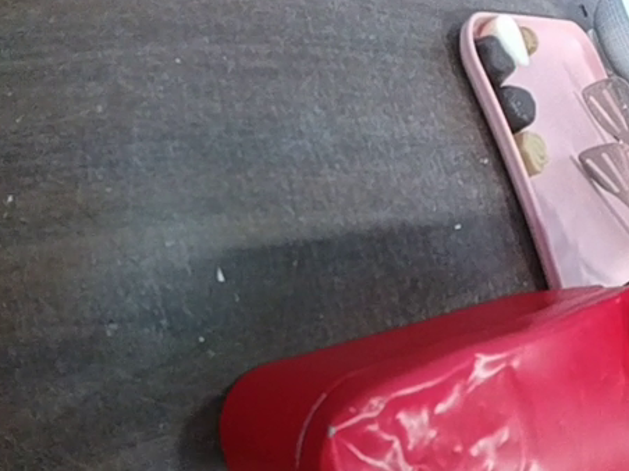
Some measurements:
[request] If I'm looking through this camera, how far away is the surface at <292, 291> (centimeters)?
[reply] Estimated at 16.4cm.
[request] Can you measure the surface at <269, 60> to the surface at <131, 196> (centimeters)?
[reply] They're about 7.9cm apart.
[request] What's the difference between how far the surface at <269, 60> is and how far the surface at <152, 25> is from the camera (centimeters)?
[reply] My estimate is 2.4cm.
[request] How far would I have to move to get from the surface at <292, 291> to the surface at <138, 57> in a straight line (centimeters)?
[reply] Around 9.9cm.
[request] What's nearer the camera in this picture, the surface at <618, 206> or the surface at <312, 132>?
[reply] Pretty sure it's the surface at <312, 132>.
